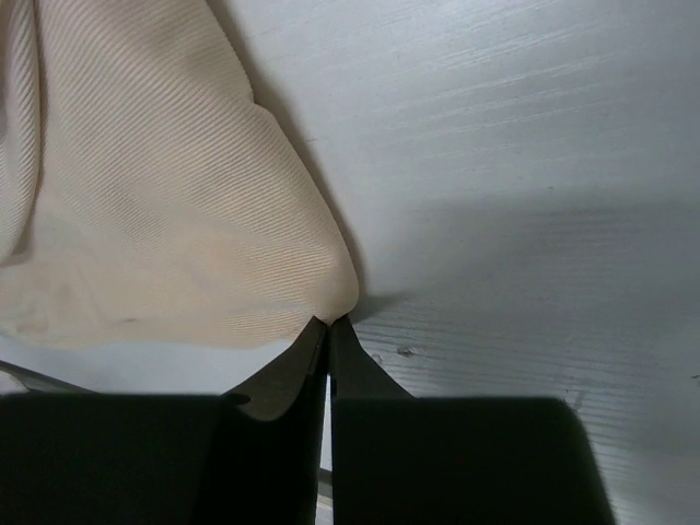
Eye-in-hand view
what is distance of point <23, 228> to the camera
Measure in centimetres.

Maybe 17.6 cm.

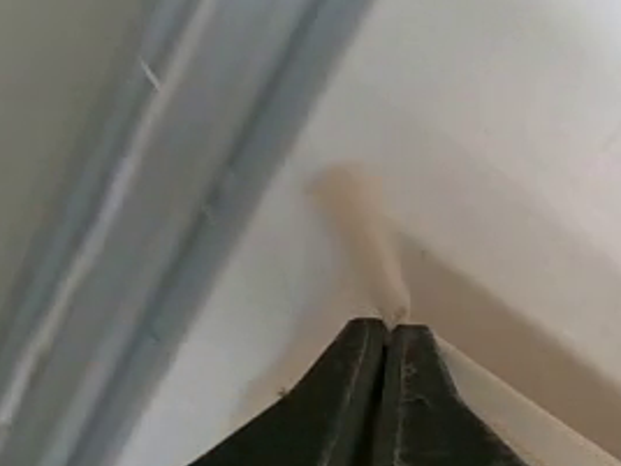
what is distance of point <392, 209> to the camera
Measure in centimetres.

Maybe 24.9 cm.

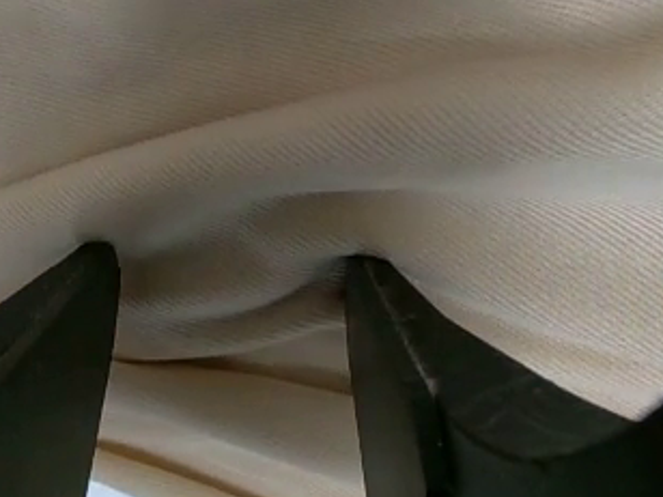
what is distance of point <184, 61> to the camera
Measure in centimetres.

Maybe 12.6 cm.

